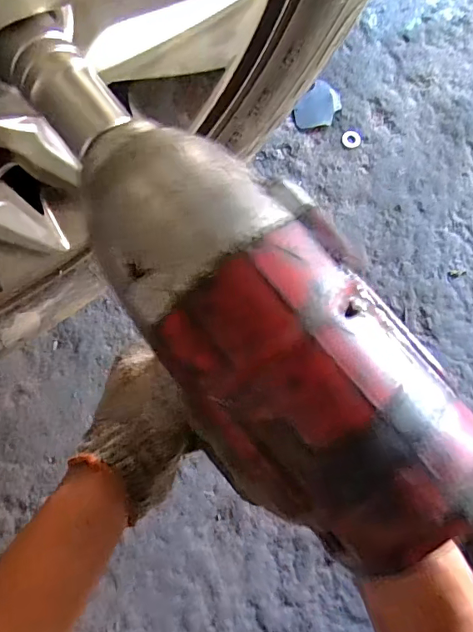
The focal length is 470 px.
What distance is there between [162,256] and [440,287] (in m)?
0.544

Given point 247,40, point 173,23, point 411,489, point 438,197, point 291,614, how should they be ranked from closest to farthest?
1. point 411,489
2. point 173,23
3. point 247,40
4. point 291,614
5. point 438,197

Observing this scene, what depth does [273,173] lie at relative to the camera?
62.6cm

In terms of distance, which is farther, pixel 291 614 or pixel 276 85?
pixel 291 614

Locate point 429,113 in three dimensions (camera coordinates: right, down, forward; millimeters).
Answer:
(269, -282, 653)

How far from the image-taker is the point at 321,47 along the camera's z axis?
0.307 metres

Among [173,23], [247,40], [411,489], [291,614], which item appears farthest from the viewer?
[291,614]

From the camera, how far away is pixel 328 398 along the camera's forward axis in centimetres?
12.3

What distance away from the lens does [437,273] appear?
601 mm

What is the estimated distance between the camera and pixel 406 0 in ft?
2.283

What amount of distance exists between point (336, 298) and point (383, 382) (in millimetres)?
26

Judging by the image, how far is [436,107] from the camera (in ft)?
2.156

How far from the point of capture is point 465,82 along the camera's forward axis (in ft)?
2.210

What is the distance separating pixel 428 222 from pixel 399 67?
0.780 feet

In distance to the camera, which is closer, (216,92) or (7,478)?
(216,92)

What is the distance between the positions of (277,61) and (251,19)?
4.2cm

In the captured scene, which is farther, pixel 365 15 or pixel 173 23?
pixel 365 15

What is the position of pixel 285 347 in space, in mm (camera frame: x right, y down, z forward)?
(13, 8, 125)

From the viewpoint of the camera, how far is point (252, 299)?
0.415 feet

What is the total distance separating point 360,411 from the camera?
12.2 centimetres

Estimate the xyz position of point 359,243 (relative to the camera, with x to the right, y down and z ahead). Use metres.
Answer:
(0.160, -0.095, 0.608)

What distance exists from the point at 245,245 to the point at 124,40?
143 mm
